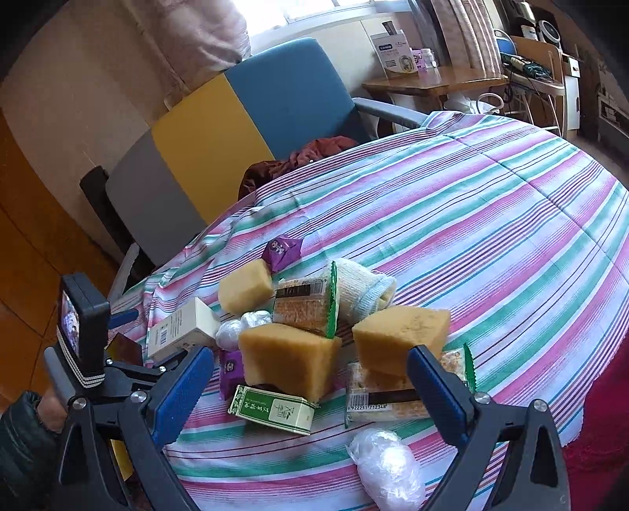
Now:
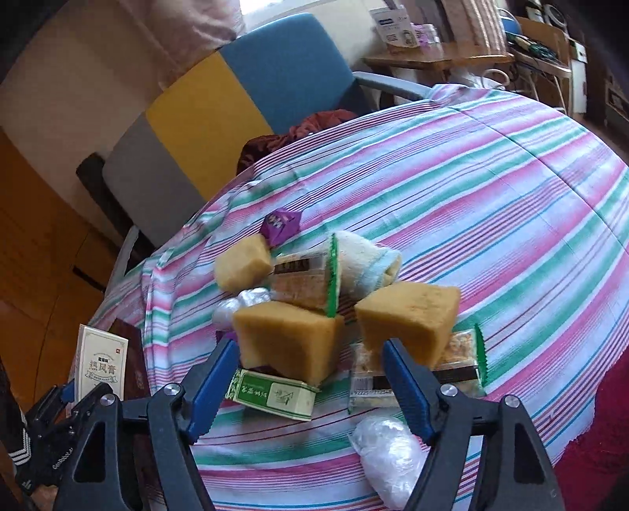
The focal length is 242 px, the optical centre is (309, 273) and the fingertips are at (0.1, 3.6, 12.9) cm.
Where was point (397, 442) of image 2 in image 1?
[392, 451]
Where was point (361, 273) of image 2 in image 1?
[357, 298]
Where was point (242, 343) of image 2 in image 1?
[246, 362]
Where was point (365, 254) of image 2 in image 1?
[362, 280]
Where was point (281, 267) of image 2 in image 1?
[283, 291]
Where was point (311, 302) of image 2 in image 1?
[311, 324]
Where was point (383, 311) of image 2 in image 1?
[378, 332]
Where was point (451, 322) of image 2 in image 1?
[441, 342]
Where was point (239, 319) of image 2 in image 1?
[243, 339]
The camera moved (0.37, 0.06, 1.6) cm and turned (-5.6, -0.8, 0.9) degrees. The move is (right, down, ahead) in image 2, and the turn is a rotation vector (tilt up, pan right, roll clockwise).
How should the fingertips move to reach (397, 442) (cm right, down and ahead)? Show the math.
In image 1: (392, 451)
Lens distortion: too large to triangulate
Estimated depth: about 11.2 cm
Right of the camera: about 5.3 cm
Down from the camera: about 10.1 cm
Offset = (right, down, depth) - fingertips = (5.3, 10.1, 11.2) - (0.1, 3.6, 12.9) = (5.2, 6.5, -1.7) cm
Would the fingertips close on that exact spot? no
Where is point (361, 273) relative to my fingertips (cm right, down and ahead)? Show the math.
In image 1: (357, 298)
Lens distortion: small
Corrected for the turn = (357, 298) rotated by (5.6, 0.8, -0.9) degrees = (360, 274)
Shift in x = 360 - 361 = -1 px, too small to triangulate
Estimated depth: about 19.0 cm
Right of the camera = (x - centre x) * depth / focal length = (361 - 309) * 19.0 / 242 = 4.1 cm
Down from the camera = (y - centre y) * depth / focal length = (273 - 273) * 19.0 / 242 = 0.0 cm
Offset = (right, down, depth) - fingertips = (4.1, 0.0, 19.0) - (0.1, 3.6, 12.9) = (4.0, -3.6, 6.1) cm
Would the fingertips close on that exact spot? no
